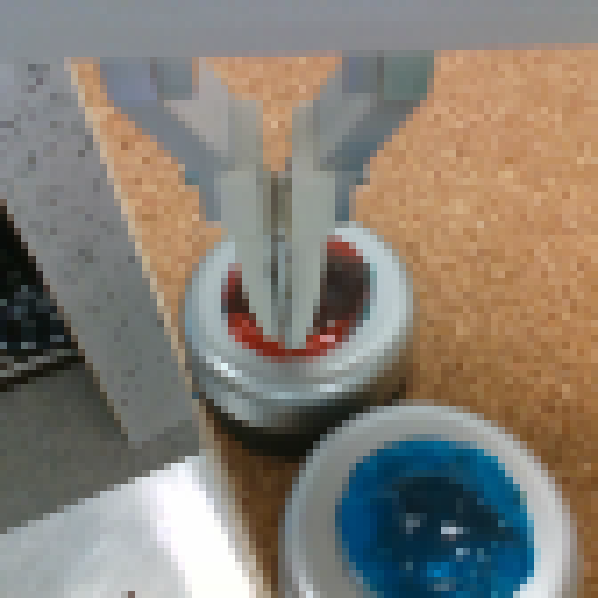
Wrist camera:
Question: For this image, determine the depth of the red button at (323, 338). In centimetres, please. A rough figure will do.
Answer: 20 centimetres.

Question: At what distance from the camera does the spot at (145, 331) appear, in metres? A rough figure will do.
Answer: 1.07 metres.

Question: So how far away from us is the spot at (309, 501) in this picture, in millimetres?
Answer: 176 millimetres.

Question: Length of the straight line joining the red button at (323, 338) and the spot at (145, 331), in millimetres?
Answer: 900 millimetres.

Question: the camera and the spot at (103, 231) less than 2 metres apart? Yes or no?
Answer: Yes.

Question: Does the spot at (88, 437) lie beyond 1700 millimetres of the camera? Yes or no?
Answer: No.

